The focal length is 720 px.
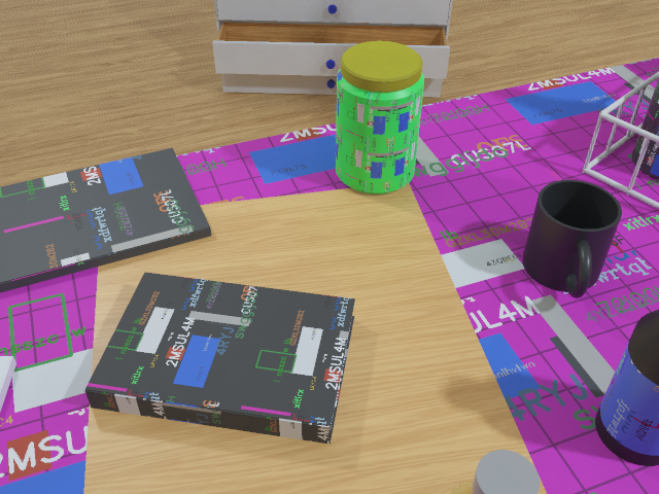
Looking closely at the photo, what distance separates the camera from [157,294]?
63.1 cm

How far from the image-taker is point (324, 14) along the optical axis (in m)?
2.17

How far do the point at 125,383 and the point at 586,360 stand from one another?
14.94 inches

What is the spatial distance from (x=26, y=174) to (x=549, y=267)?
1702mm

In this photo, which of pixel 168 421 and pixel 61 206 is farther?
pixel 61 206

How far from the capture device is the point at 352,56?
712 mm

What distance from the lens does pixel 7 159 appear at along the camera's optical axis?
6.705 ft

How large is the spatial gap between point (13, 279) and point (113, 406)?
18.1cm

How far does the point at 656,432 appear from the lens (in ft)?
1.67

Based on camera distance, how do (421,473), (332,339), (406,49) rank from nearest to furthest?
1. (421,473)
2. (332,339)
3. (406,49)

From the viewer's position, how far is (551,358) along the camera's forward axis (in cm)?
61.2

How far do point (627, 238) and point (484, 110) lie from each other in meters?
0.26

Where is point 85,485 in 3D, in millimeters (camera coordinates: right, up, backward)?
(-176, -173, -523)

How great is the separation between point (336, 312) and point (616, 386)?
0.746 feet

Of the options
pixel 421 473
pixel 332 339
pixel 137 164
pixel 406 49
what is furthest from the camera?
pixel 137 164

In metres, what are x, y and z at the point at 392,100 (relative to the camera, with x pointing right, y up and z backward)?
(0.061, 0.140, -0.691)

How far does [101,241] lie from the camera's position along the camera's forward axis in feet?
2.29

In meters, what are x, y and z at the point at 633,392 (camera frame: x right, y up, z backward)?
(0.212, -0.101, -0.502)

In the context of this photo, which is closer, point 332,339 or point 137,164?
point 332,339

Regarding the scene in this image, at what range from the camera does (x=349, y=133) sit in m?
0.73

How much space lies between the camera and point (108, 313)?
646 millimetres

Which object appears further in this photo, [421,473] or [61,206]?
[61,206]

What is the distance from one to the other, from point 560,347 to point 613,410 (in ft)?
0.32
